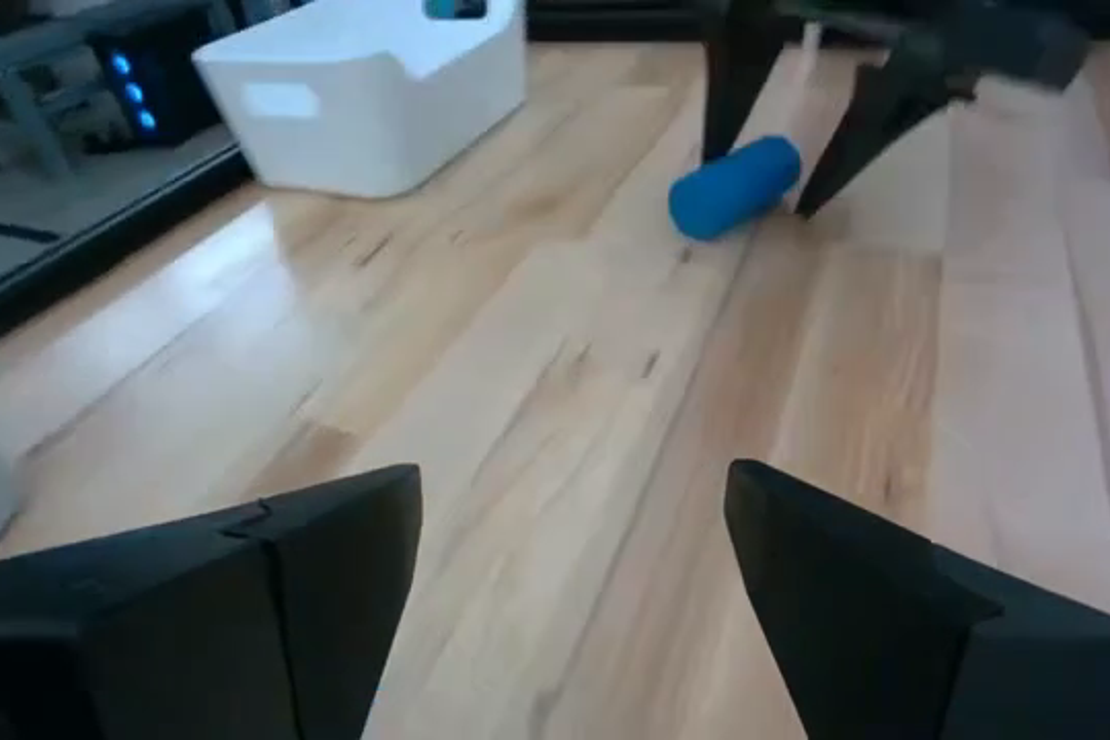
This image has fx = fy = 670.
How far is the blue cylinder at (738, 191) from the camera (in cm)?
31.6
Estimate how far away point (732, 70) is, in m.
0.318
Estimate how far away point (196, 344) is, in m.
0.301
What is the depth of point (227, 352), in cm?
29.4
